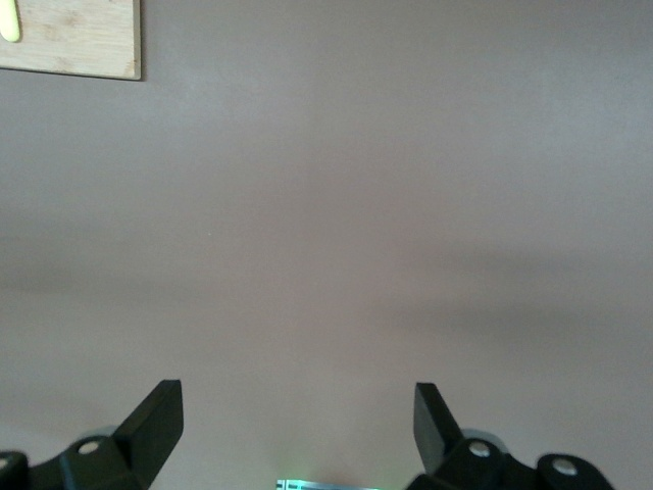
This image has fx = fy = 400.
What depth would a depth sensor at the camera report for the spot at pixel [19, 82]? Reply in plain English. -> Roughly 540mm from the viewpoint.
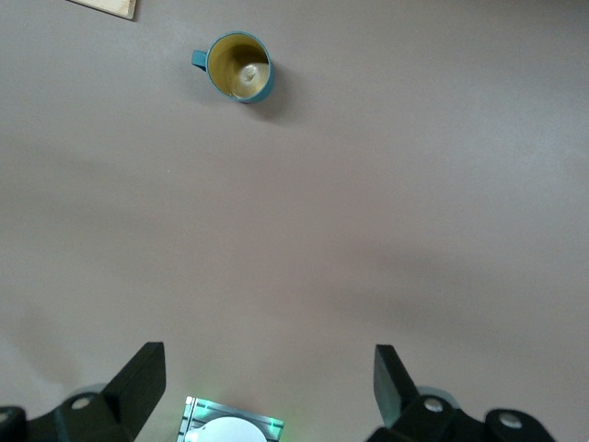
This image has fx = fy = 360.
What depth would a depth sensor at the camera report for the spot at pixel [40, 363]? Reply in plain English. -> Roughly 684mm from the viewpoint.
